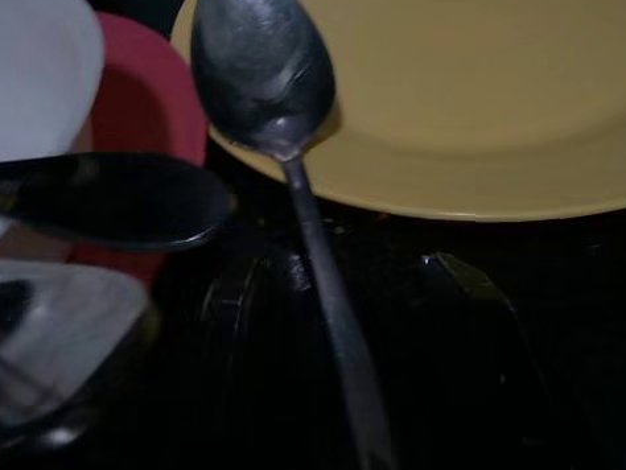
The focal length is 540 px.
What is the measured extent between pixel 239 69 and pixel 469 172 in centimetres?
7.0

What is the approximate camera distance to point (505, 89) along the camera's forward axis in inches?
6.86

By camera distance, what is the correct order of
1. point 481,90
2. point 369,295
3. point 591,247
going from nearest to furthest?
1. point 369,295
2. point 591,247
3. point 481,90

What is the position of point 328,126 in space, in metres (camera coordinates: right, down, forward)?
(0.005, -0.035, 0.170)

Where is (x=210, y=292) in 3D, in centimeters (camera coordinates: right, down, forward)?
(-1.7, 0.9, 8.7)

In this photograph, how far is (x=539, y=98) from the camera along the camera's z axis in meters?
0.169

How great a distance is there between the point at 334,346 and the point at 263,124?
74mm

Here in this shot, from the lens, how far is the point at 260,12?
5.98 inches

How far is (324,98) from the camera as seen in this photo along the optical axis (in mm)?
154

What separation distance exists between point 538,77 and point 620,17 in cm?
4.5

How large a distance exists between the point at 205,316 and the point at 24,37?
0.396ft

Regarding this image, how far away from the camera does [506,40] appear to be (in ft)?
0.628

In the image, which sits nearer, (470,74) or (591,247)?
(591,247)

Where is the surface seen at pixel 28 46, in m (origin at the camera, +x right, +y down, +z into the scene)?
(-0.083, -0.055, 0.154)

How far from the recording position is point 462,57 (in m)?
0.189

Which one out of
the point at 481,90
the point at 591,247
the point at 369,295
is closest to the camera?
the point at 369,295

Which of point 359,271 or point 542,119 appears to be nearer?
point 359,271

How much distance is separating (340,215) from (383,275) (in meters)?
0.042

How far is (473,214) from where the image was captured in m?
0.127

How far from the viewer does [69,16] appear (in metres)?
0.137

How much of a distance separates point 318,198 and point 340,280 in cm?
4.2

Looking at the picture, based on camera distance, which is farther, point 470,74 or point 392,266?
point 470,74

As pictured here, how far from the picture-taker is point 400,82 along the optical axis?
0.603 feet
